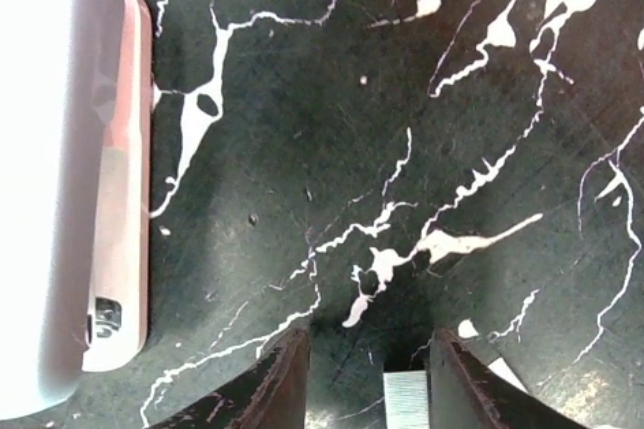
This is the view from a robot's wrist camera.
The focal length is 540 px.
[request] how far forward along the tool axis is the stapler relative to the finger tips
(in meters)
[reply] 0.025 metres.
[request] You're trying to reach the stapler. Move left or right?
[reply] Left.
